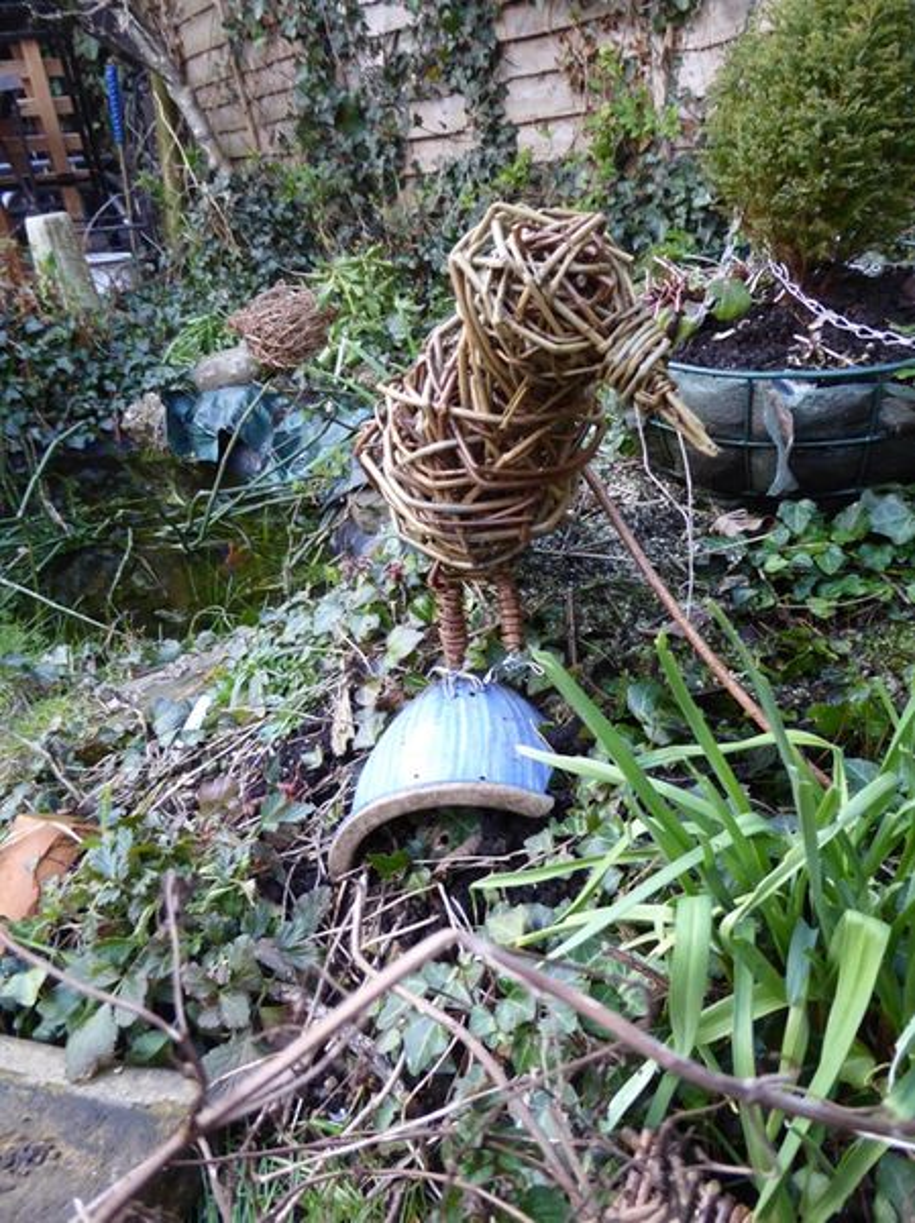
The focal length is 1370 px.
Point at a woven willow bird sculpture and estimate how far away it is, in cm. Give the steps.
Location: (502, 480)
Edges: (343, 871), (563, 210)
Apparent size = sqrt((563 - 343)^2 + (871 - 210)^2) = 697 px
Physical size: about 52.0 cm
Distance = focal length * physical size / apparent size = 1370 * 52.0 / 697 = 102.2 cm
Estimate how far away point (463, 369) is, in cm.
100.1
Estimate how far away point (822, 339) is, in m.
1.302
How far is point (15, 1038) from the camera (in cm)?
112.4
